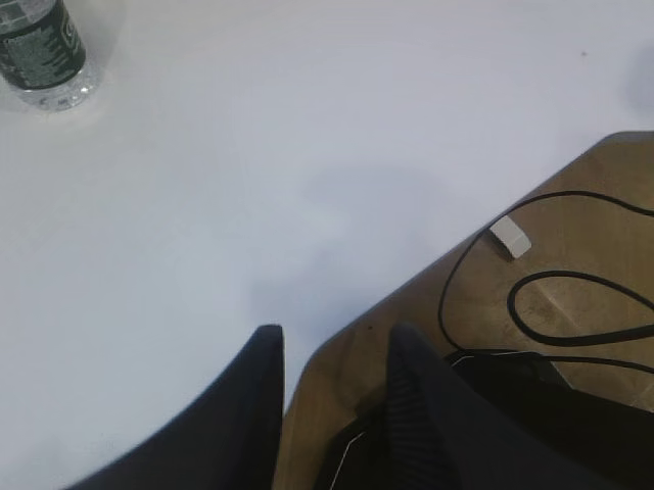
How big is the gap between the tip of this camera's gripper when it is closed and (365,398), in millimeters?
991

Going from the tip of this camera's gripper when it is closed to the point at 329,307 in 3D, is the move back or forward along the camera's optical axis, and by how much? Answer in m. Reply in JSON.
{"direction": "forward", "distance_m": 0.218}

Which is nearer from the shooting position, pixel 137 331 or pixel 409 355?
pixel 409 355

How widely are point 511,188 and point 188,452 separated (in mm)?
365

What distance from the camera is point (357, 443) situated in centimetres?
92.4

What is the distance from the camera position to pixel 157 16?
17.07 inches

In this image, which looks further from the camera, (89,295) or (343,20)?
(343,20)

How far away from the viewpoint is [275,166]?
0.38 metres

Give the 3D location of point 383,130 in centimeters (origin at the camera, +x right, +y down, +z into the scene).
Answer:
(4.5, -7.9, 40.5)

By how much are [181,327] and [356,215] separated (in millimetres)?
144

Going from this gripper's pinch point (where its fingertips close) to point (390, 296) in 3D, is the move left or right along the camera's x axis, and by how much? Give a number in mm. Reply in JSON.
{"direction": "right", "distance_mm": 42}

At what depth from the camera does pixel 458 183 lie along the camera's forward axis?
389mm

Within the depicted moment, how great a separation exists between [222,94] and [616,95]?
338 mm

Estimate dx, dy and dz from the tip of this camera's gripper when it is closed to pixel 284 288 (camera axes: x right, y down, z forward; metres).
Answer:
(-0.032, 0.009, 0.221)

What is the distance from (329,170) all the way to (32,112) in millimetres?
228

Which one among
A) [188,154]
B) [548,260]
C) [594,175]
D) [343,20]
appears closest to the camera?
[188,154]

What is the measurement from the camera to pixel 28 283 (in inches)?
12.95

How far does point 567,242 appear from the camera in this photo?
1.29 meters

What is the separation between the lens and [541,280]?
1244 millimetres

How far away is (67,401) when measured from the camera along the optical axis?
30.1 cm

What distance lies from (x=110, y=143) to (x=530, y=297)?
1091 mm

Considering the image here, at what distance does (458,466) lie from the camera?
0.217 ft

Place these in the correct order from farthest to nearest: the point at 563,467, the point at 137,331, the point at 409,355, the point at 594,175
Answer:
the point at 594,175 > the point at 137,331 > the point at 409,355 > the point at 563,467

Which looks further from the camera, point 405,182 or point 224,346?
point 405,182

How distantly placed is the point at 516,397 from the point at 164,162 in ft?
1.92

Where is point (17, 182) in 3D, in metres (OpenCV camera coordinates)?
(-0.219, -0.032, 0.358)

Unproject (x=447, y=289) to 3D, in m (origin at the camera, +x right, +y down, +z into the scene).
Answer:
(0.283, 0.146, 1.197)
